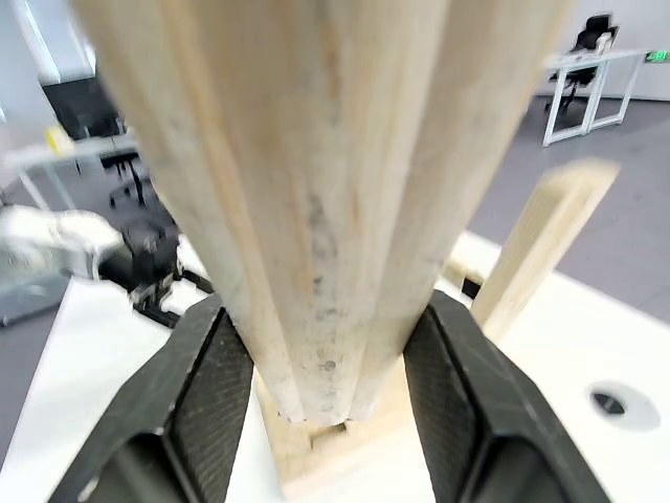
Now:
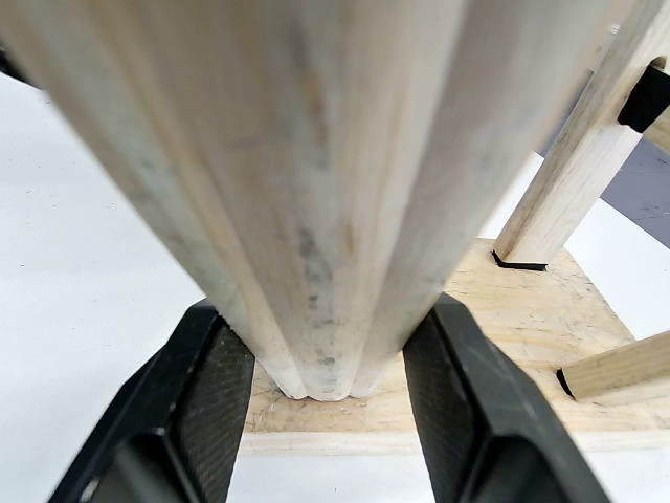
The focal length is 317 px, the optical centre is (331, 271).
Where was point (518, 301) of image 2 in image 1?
hidden
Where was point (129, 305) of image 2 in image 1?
[239, 449]
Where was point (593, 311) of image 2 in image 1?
hidden
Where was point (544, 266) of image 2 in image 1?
hidden
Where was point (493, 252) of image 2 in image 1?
hidden
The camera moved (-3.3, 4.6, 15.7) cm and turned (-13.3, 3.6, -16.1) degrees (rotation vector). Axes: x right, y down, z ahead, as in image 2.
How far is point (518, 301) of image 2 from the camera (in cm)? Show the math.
Same point in image 1: hidden, so can't triangulate
Estimated depth ≈ 20.0 cm
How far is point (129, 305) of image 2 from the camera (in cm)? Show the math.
Same point in image 1: (239, 449)
Lens distortion: small
Corrected for the turn = (239, 449) rotated by (13.3, -3.6, 16.1) degrees = (193, 334)
Shift in x = 193 − 129 = 64 px
Pixels from centre = 193 − 331 = -138 px
Depth = (focal length × move right − pixels from centre × move ahead) ÷ shift = (317 × (-3.3) − (-138) × 15.7) ÷ 64 = (-1046.1 − (-2166.6)) ÷ 64 = 1120.5 ÷ 64 = 17.5 cm
